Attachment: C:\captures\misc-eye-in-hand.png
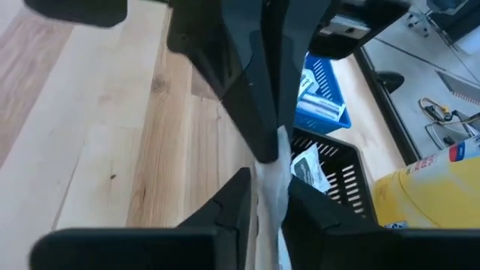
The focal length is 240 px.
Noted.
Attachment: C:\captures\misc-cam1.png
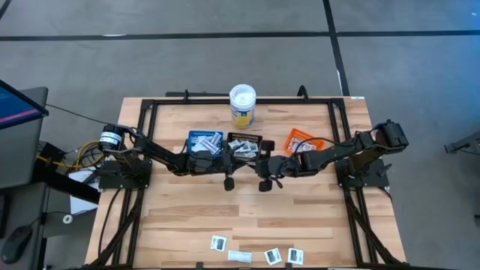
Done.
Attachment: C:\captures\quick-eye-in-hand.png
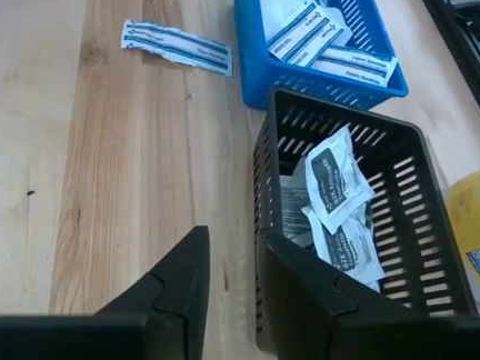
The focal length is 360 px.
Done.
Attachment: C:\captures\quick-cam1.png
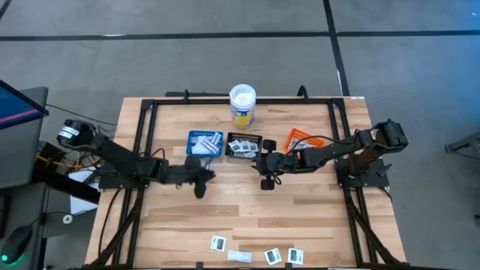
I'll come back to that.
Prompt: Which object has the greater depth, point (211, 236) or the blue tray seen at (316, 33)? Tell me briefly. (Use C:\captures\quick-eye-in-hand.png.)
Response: The blue tray seen at (316, 33) is deeper.

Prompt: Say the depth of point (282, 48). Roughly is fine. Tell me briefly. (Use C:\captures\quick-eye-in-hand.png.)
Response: Around 0.25 metres.

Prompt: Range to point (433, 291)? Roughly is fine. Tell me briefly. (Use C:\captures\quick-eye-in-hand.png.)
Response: Maybe 0.21 metres.

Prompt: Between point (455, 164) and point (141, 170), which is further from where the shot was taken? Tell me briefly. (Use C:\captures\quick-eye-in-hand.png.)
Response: Point (455, 164).

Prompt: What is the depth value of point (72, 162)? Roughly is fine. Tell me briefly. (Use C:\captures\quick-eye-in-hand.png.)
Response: Depth: 0.20 metres.

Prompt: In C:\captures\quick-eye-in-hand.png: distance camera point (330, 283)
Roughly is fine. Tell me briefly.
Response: It's about 0.07 metres away.

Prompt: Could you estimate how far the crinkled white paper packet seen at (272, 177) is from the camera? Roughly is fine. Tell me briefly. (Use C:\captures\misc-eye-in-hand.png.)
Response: Estimated at 0.09 metres.

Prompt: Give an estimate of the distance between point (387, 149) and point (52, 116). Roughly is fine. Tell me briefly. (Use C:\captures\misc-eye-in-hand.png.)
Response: Best guess: 0.44 metres.

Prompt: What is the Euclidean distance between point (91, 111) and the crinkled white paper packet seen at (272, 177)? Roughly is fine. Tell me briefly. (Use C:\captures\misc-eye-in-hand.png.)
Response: Somewhere around 0.20 metres.

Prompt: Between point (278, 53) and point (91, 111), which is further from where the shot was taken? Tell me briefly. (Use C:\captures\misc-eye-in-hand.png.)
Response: That would be point (91, 111).

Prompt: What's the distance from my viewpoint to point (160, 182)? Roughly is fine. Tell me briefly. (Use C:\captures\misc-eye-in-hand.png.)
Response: About 0.21 metres.

